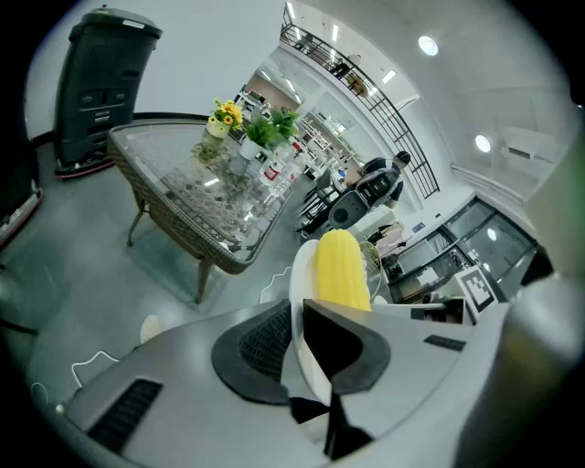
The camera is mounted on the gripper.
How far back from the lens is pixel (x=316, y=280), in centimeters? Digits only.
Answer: 13
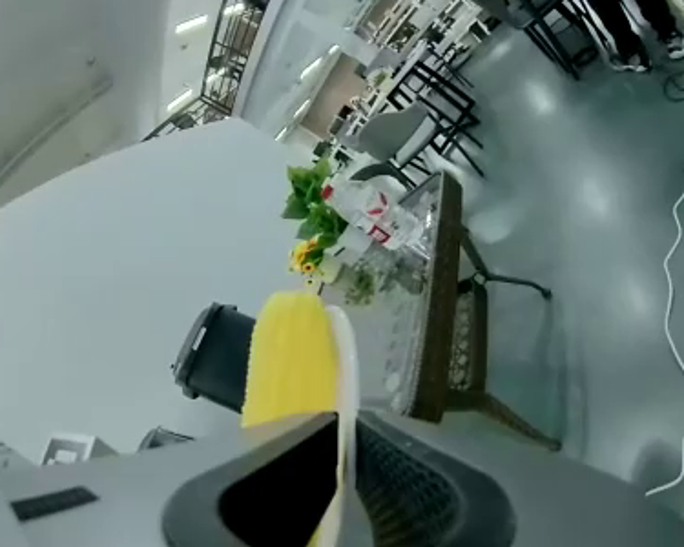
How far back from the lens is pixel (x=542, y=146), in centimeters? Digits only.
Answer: 121
